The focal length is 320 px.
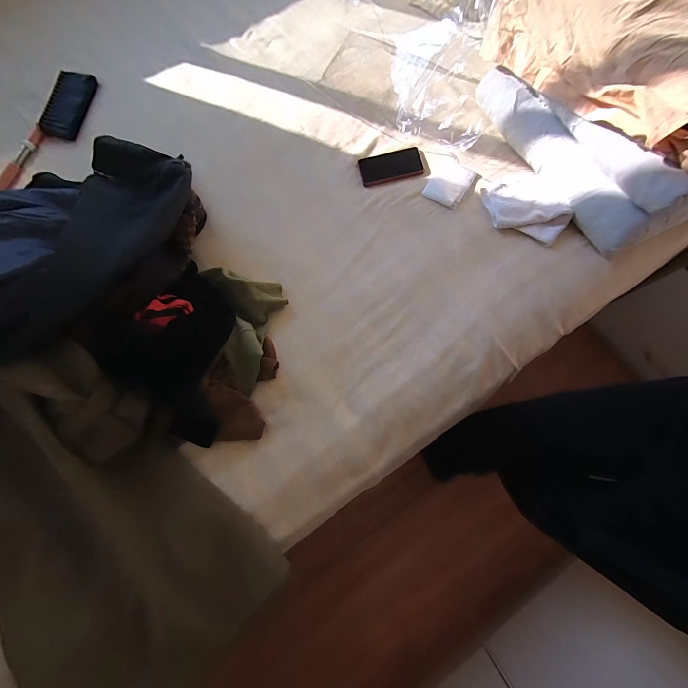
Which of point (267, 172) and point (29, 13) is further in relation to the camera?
point (29, 13)

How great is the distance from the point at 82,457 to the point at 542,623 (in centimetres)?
114.4

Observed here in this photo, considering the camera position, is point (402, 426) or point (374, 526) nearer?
point (402, 426)

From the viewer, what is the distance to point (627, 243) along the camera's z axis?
2.198 feet

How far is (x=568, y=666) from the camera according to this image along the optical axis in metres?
0.702

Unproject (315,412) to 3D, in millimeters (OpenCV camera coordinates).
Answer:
(-59, 143, 655)

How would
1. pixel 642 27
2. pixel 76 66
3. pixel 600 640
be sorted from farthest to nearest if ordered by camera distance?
pixel 76 66 → pixel 600 640 → pixel 642 27

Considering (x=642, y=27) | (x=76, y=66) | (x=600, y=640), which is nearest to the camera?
(x=642, y=27)

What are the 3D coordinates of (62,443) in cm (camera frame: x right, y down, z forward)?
(-48.4, 17.1, 54.9)

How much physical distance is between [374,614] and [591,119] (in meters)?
1.464

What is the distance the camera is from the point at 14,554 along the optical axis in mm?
515

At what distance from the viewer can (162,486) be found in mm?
612

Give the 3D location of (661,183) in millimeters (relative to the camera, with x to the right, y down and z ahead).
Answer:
(591, -297, 586)

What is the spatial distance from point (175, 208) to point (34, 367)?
0.380 metres

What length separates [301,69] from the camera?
894 mm

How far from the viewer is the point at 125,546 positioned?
0.571m

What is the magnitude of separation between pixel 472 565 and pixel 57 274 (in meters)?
1.293

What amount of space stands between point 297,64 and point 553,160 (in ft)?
2.390

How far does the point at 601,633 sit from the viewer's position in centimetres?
71.4

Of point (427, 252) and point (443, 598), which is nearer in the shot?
point (427, 252)

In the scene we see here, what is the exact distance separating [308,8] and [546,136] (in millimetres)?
771

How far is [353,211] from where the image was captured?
796 mm

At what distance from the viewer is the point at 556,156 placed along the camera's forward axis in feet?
2.358
